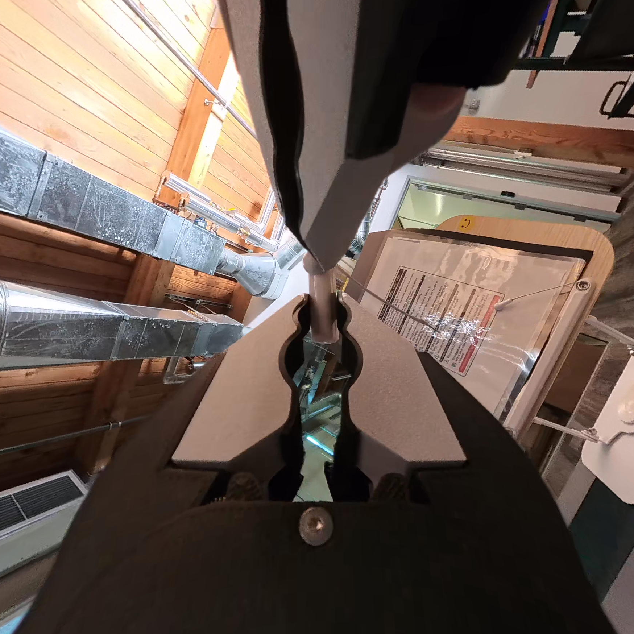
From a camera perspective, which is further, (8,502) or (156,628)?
(8,502)

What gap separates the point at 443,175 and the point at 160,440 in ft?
15.287

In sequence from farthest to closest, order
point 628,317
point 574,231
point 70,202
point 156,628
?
point 628,317, point 70,202, point 574,231, point 156,628

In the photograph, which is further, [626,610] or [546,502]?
[626,610]

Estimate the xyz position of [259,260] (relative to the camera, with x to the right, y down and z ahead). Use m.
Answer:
(-0.550, -0.543, 2.873)

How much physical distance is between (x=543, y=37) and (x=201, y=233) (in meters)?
2.475

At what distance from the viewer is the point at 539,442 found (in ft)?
7.492

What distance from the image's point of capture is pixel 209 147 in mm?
2356

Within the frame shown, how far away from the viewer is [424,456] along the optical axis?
0.208ft

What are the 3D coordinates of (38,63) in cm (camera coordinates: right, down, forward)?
(-152.9, -139.0, 168.5)

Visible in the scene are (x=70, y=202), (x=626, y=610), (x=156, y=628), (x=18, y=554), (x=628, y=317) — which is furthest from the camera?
(x=628, y=317)

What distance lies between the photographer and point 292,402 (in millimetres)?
78

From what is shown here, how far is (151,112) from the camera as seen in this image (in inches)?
87.20

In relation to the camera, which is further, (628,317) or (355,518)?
(628,317)

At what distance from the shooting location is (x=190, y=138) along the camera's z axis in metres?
2.341

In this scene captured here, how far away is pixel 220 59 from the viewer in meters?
2.263

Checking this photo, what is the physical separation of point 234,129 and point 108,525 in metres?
3.373

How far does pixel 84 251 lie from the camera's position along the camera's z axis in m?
2.179

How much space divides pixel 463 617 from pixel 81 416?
3.415 meters

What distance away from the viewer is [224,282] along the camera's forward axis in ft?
11.277

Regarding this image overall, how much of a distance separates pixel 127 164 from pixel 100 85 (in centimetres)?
44.4

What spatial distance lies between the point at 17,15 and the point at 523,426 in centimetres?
273.1

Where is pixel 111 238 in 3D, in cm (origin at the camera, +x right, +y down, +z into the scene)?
(-117.3, -44.7, 172.3)
